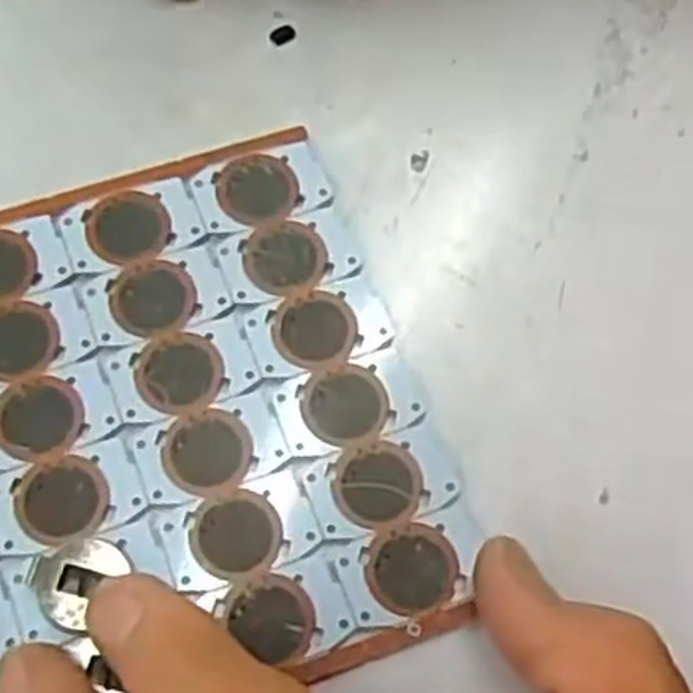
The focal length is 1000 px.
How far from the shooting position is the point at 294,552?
195 millimetres

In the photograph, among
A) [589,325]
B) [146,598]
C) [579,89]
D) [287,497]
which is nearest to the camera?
[146,598]

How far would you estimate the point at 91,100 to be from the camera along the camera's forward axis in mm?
238

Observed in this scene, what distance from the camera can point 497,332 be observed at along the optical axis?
0.723 feet

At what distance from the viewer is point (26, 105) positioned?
9.38 inches

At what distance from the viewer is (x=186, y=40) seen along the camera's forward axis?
0.810ft

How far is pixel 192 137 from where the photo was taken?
237 millimetres

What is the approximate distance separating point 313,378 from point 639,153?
0.323 feet

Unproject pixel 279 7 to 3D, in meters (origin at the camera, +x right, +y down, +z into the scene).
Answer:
(-0.017, -0.083, 0.250)

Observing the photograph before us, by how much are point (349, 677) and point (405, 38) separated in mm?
153

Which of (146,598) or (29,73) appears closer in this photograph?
(146,598)

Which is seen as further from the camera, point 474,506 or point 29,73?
point 29,73

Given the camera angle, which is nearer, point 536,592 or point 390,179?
point 536,592

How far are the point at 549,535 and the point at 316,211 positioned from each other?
8.7 centimetres

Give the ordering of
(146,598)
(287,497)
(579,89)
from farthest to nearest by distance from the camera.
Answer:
(579,89)
(287,497)
(146,598)

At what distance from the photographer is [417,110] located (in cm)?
24.3

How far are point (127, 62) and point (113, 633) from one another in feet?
0.457

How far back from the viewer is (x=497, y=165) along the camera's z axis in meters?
0.239

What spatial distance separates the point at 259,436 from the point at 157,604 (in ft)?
0.146

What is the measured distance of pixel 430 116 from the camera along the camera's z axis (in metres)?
0.243

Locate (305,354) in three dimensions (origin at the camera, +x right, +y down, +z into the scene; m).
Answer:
(-0.009, 0.002, 0.212)

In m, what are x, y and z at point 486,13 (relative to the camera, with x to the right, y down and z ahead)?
(0.035, -0.083, 0.257)

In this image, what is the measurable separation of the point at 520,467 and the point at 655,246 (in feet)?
0.212
